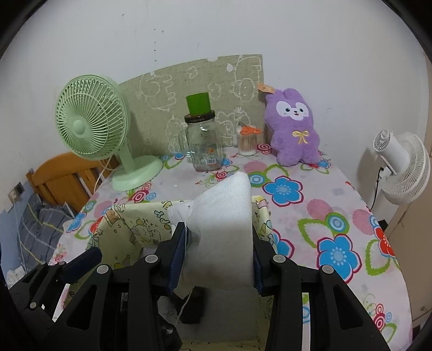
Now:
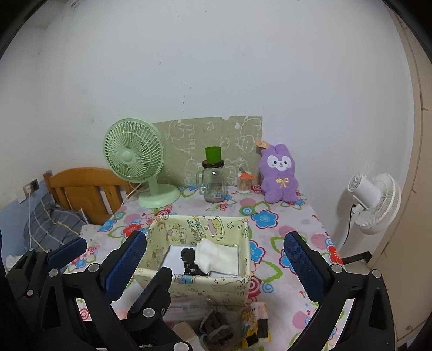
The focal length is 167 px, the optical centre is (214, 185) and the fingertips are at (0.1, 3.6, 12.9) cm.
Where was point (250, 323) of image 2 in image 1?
out of view
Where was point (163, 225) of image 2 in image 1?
[121, 222]
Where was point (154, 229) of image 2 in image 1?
[104, 232]
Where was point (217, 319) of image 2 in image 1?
out of view
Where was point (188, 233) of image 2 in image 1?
[162, 230]
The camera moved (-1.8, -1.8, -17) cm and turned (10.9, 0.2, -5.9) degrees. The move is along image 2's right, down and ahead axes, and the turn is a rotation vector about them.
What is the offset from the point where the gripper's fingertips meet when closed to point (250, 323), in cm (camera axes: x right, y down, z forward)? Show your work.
In image 1: out of view, so can't triangulate
Depth by eye ≈ 18.1 cm
Right of the camera ≈ 5.4 cm
Down from the camera ≈ 20.9 cm
From the fingertips = (right, down, depth) - fingertips = (5.4, 20.9, 18.1) - (0.1, 3.6, 12.9) = (5.3, 17.3, 5.2) cm
Would the fingertips close on that exact spot? no
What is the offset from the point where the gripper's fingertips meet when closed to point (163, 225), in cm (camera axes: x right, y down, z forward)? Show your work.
In image 1: (121, 222)
Lens distortion: too large to triangulate
Depth by eye ≈ 35.4 cm
Right of the camera ≈ -11.6 cm
Down from the camera ≈ 9.1 cm
From the fingertips = (right, down, depth) - fingertips = (-11.6, 9.1, 35.4) - (0.1, 3.6, 12.9) = (-11.7, 5.5, 22.5) cm
Would the fingertips close on that exact spot? no
